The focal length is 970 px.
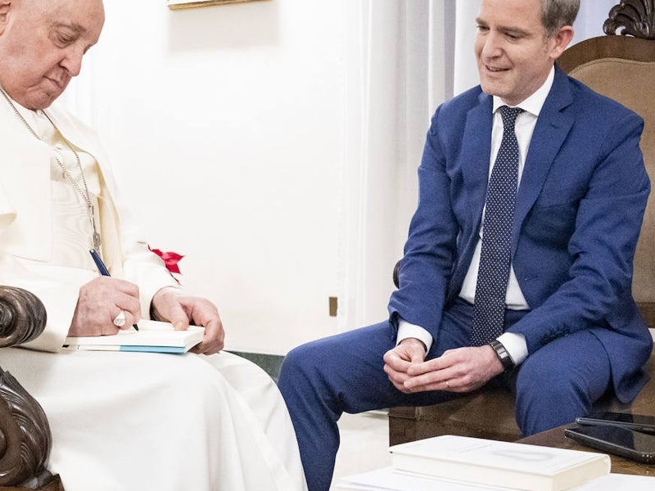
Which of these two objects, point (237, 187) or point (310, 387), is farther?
point (237, 187)

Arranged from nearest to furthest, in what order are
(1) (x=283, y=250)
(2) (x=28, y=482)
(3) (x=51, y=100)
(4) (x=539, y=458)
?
1. (4) (x=539, y=458)
2. (2) (x=28, y=482)
3. (3) (x=51, y=100)
4. (1) (x=283, y=250)

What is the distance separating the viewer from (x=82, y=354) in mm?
1963

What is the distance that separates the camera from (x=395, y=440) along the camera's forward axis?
2592 mm

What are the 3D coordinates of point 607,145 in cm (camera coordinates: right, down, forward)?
(75, -27, 266)

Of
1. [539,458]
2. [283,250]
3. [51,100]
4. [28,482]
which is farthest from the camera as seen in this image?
[283,250]

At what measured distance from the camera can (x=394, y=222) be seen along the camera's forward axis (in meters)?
4.55

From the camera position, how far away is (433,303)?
8.74 feet

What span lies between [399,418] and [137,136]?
331 cm

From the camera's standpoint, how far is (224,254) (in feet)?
17.2

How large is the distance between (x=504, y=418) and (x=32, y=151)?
1.33 metres

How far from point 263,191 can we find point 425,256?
2434 millimetres

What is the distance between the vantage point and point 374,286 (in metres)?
4.55

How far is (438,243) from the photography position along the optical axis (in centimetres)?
279

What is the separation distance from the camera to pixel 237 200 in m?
5.18

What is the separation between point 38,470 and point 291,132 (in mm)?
3419

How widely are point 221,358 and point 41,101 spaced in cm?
80

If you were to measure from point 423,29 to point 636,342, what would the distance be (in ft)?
7.61

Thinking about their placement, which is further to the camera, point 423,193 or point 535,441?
point 423,193

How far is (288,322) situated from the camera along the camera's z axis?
5082 millimetres

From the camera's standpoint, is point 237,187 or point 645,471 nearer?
point 645,471

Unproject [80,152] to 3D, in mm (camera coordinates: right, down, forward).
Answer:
(-666, -251, 2586)

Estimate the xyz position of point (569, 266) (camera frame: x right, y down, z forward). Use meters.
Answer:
(0.65, 0.06, 2.67)
